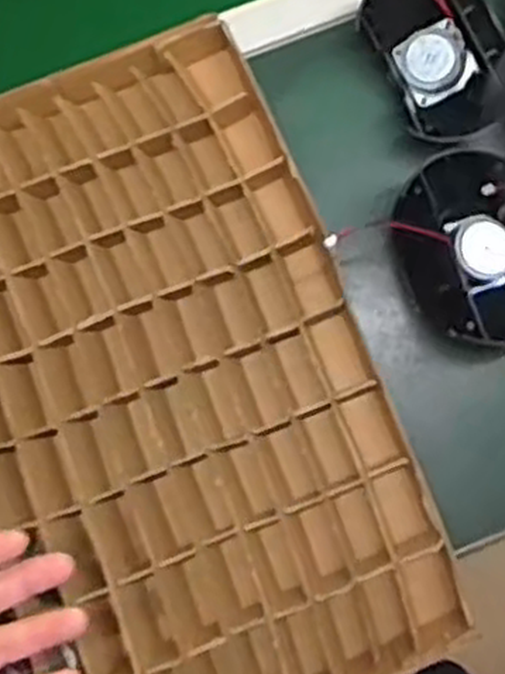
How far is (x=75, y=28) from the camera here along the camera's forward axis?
86.4 centimetres

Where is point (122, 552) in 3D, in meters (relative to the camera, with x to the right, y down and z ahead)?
(-0.088, 0.141, 0.647)

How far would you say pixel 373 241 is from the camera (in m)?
0.668

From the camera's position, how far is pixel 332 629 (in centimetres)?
66.1

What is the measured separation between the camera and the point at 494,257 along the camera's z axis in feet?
2.035

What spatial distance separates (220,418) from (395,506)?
13.8 centimetres

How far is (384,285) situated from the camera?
2.199 ft

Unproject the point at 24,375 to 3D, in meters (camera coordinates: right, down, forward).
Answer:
(-0.160, 0.025, 0.656)

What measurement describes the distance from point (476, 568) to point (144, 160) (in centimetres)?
94.8

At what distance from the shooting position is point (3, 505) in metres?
0.629

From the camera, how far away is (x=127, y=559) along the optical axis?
0.654 metres

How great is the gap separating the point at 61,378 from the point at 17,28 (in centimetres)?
38.1

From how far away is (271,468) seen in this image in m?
0.670

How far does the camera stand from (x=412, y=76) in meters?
0.644

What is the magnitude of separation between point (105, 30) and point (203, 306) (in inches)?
14.21

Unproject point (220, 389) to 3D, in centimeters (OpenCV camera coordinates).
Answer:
(-2.3, 3.6, 67.2)
